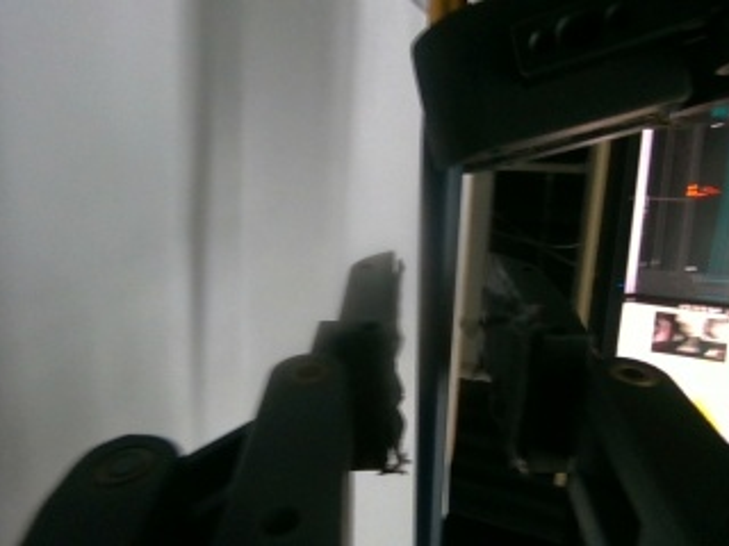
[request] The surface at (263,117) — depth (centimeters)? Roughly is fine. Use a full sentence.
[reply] The surface at (263,117) appears at a camera distance of 18 cm.
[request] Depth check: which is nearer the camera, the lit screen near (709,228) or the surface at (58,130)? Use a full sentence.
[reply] Comparing the lit screen near (709,228) and the surface at (58,130), the smaller distance from the camera belongs to the surface at (58,130).
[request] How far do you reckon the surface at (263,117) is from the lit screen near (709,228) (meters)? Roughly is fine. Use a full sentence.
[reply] As the crow flies, the surface at (263,117) to the lit screen near (709,228) is 1.60 m.
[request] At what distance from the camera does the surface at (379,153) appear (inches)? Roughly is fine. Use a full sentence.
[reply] In camera coordinates, the surface at (379,153) has a depth of 11 in.
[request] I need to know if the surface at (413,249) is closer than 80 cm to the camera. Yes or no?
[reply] yes
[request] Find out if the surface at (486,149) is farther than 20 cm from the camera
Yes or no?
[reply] no
